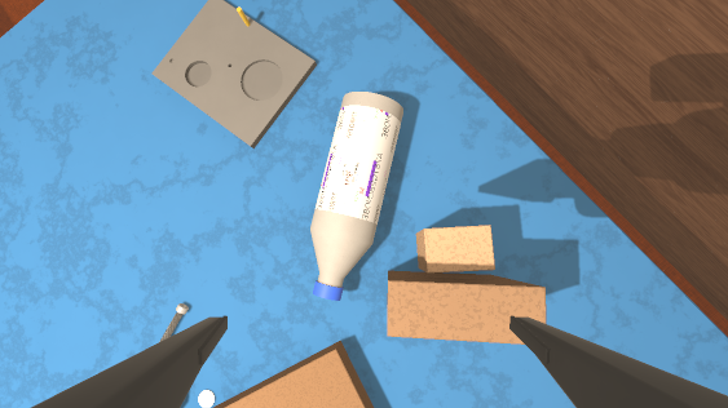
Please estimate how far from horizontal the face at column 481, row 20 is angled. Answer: 90 deg
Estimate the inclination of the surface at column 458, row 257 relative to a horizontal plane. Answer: 0 deg
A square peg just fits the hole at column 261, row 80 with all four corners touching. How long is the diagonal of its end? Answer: 52 mm
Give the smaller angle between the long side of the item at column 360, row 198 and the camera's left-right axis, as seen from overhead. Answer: 77 deg
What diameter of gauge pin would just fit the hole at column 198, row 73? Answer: 34 mm
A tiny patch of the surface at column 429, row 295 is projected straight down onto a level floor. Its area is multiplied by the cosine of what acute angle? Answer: 0 deg
